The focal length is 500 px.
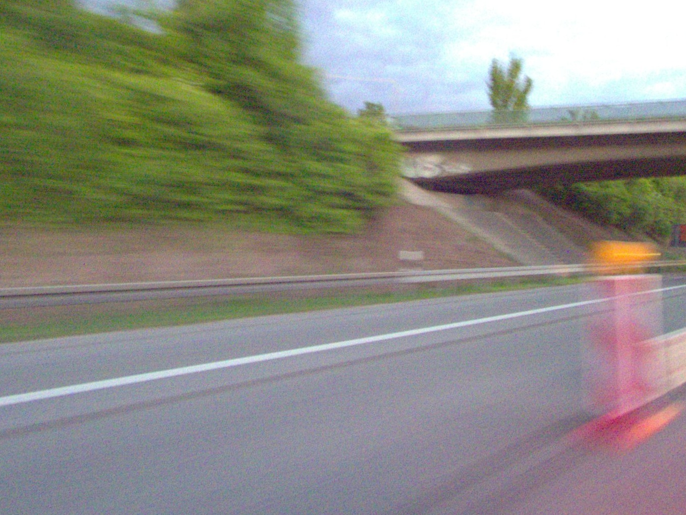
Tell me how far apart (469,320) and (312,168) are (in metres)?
9.16

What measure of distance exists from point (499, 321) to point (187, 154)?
990cm

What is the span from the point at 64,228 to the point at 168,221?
2.79 m

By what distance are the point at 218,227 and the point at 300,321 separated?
24.2ft

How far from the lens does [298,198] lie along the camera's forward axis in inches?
794

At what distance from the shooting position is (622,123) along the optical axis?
2448 cm

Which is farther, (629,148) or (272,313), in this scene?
(629,148)

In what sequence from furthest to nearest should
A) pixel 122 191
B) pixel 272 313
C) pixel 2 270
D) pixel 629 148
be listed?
pixel 629 148 > pixel 122 191 > pixel 2 270 > pixel 272 313

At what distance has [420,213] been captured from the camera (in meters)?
25.4

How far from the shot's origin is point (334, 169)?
1807 centimetres

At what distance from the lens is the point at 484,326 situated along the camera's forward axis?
934cm

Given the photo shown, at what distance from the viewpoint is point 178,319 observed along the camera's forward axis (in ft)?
31.1

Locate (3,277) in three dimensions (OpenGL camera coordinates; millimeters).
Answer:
(-7557, -431, -11318)

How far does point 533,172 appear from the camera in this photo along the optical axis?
3431 centimetres

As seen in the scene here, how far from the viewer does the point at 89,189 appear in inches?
494

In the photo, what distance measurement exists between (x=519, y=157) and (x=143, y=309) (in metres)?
22.9

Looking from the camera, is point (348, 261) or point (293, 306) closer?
point (293, 306)

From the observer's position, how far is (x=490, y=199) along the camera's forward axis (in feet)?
119

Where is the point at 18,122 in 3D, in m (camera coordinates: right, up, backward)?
(-7.76, 3.10, -12.09)

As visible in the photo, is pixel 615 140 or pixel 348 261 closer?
pixel 348 261

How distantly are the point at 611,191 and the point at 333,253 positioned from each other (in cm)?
3385

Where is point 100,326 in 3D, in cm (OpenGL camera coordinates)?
(-438, -120, -919)

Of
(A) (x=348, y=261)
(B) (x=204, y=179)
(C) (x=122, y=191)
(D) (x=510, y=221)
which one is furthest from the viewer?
(D) (x=510, y=221)
